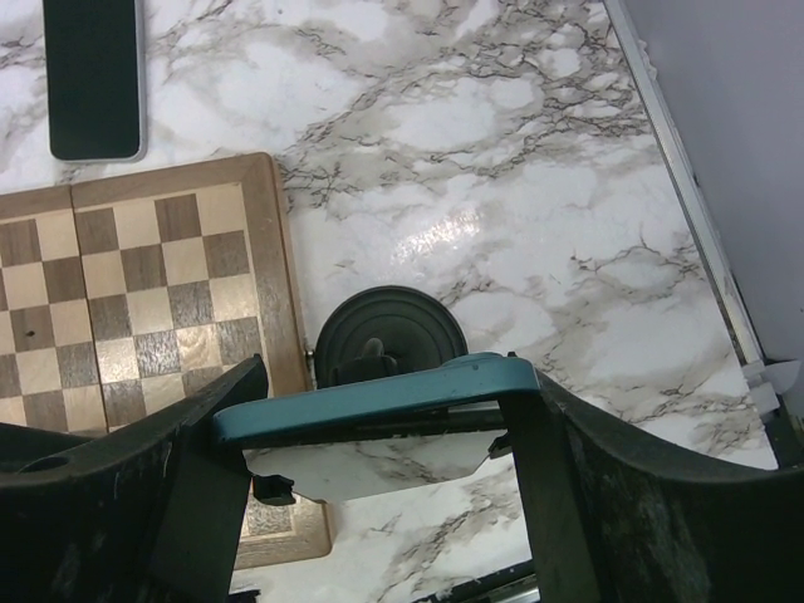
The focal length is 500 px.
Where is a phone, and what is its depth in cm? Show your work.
Pixel: (93, 37)
Endpoints: (46, 81), (143, 78)
Span in the image = sqrt((143 - 46)**2 + (81 - 78)**2) = 97 px
Physical span ~ 7.4 cm
Depth = focal length * physical span / span in the image = 500 * 7.4 / 97 = 38.1 cm
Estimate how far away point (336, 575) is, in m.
0.372
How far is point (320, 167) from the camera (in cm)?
36.8
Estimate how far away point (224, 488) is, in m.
0.114
